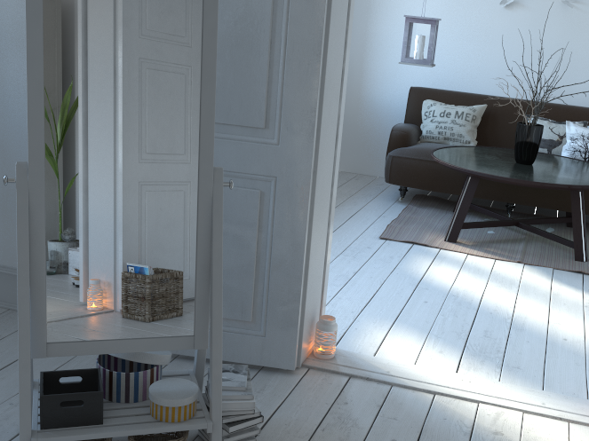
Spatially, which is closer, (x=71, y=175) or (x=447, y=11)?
(x=71, y=175)

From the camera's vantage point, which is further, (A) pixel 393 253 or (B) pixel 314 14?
(A) pixel 393 253

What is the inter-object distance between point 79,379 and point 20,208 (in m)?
0.65

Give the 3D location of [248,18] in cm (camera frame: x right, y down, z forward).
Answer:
(-16, -69, 274)

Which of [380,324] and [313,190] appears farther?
[380,324]

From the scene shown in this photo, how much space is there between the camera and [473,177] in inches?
198

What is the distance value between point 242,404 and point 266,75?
1.13 m

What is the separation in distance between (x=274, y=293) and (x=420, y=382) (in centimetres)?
67

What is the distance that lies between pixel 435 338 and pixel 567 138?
3005mm

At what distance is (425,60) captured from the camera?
5.27 m

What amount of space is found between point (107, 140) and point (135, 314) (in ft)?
1.64

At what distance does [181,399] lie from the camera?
2275 millimetres

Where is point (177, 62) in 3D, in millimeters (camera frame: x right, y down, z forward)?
(-319, -433, 2208)

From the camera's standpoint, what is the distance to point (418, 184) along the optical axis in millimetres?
5854

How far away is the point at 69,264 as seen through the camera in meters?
2.22

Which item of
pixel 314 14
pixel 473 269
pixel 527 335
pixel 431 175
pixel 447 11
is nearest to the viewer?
pixel 314 14

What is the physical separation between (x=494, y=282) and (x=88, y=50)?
285 cm

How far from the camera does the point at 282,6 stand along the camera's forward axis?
2715 millimetres

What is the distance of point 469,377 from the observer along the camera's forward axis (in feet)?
10.2

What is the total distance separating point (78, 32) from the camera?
6.97 feet

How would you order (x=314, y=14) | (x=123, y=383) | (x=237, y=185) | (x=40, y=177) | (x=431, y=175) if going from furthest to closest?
(x=431, y=175)
(x=237, y=185)
(x=314, y=14)
(x=123, y=383)
(x=40, y=177)

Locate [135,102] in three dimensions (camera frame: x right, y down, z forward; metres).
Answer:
(-0.43, -0.32, 2.20)

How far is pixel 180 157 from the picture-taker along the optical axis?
7.40 feet
